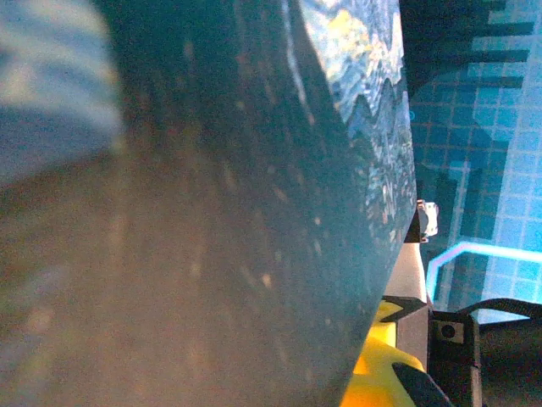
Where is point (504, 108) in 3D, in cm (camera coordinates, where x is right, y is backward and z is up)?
(40.2, -56.2, 16.4)

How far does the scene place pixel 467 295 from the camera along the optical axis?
0.606 metres

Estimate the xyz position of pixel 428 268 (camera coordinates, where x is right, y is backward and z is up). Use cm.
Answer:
(30.1, -62.5, -12.4)

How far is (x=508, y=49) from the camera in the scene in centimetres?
55.3

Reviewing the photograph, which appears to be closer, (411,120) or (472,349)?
(472,349)

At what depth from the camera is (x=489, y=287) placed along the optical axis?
59.3cm

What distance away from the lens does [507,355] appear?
18.7cm

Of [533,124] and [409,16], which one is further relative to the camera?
[409,16]

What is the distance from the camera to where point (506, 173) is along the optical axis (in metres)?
0.569

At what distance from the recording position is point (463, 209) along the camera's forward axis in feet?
1.959

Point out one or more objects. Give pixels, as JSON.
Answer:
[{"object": "box wall", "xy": [212, 220]}]

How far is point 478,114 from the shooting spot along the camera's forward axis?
0.576m

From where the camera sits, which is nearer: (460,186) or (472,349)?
(472,349)

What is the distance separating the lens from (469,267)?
0.601 meters

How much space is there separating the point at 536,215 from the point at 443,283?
19.3 cm

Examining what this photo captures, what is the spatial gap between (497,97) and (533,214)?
0.692 ft

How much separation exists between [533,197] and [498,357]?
0.498m

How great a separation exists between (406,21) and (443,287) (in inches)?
19.74
